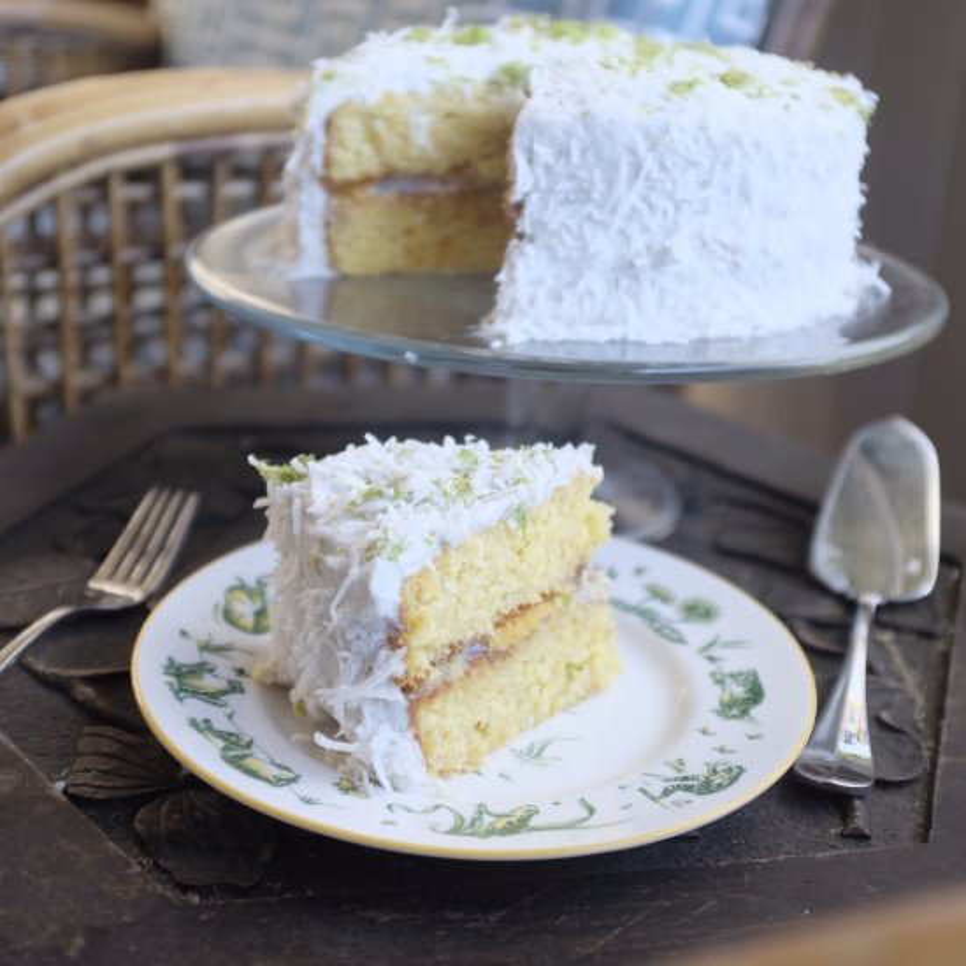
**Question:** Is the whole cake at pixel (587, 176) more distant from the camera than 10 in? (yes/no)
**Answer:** yes

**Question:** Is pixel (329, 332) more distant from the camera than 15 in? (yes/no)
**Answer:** yes

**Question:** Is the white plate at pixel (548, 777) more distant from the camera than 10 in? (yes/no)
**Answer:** yes

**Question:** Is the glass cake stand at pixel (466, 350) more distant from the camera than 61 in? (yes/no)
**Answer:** no

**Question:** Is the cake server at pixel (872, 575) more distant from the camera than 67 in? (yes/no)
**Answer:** no

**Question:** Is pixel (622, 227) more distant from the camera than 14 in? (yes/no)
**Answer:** yes

